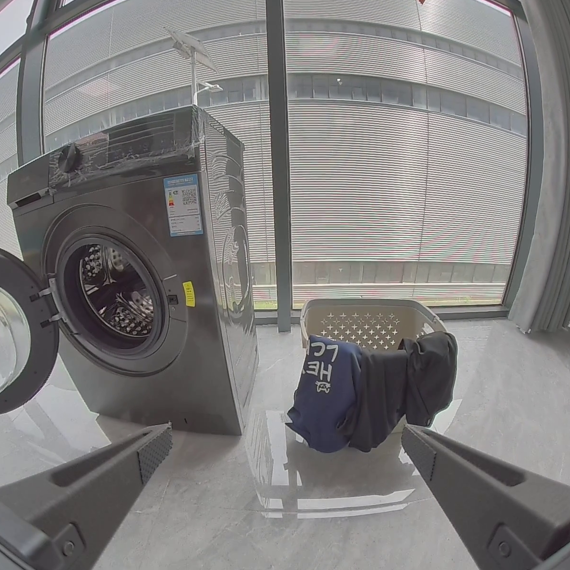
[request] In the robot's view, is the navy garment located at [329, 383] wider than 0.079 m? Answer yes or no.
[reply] yes
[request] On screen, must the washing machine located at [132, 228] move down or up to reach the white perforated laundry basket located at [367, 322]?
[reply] down
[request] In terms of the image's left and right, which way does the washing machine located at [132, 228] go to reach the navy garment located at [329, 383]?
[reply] right
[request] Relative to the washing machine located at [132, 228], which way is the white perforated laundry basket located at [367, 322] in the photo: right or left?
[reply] right
